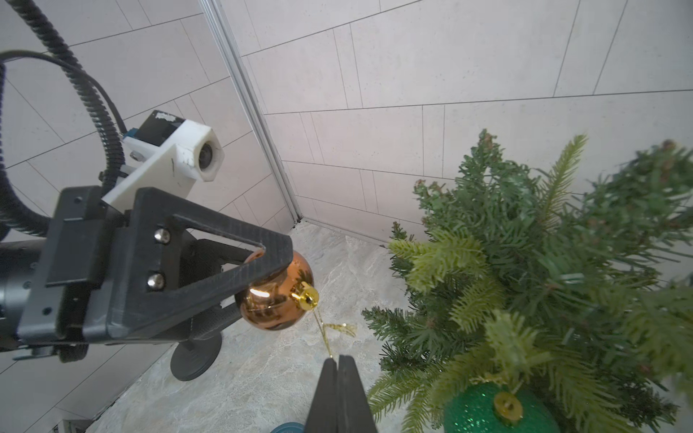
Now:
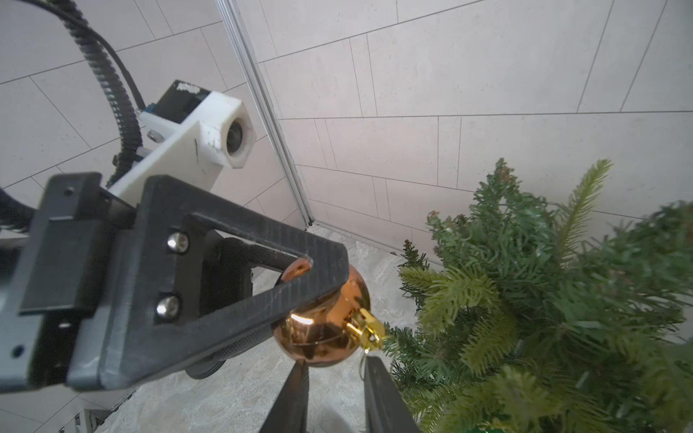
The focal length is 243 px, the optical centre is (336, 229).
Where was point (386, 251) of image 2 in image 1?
[375, 244]
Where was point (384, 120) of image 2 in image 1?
[370, 111]
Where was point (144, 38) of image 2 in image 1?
[120, 28]
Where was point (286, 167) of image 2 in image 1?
[273, 163]
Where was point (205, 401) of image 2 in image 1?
[194, 403]
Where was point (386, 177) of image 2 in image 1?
[373, 169]
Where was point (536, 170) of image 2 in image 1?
[517, 155]
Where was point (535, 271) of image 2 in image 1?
[520, 235]
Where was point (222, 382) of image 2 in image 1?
[211, 383]
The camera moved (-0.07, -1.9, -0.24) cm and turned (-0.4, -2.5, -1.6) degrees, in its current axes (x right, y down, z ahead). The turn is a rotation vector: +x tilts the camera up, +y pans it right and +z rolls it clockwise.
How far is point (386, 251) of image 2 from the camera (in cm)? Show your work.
Same point in image 1: (375, 244)
Lens distortion: small
With the camera's turn undone = (375, 244) rotated by (0.4, 2.5, 1.6) degrees = (386, 244)
Disparity in y = 244 − 251 = -7 px, too small to triangulate
Depth by eye ≈ 67.2 cm
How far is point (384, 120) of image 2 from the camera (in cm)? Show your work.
Same point in image 1: (370, 111)
Lens distortion: small, but non-square pixels can throw off triangulation
Depth by eye ≈ 48.3 cm
